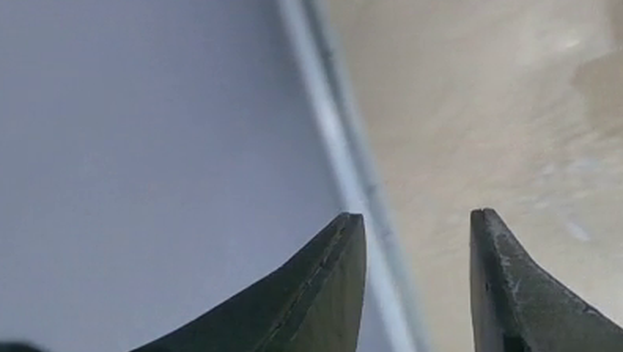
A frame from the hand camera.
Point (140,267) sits 25.3 cm from the camera.
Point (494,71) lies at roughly 25.2 cm from the camera.
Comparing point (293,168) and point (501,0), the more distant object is point (293,168).
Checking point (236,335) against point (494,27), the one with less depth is point (236,335).
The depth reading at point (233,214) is 29.0 cm.
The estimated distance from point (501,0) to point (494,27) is 1.0 cm.
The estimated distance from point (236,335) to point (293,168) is 23.7 cm.
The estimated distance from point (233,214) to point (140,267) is 4.8 cm.
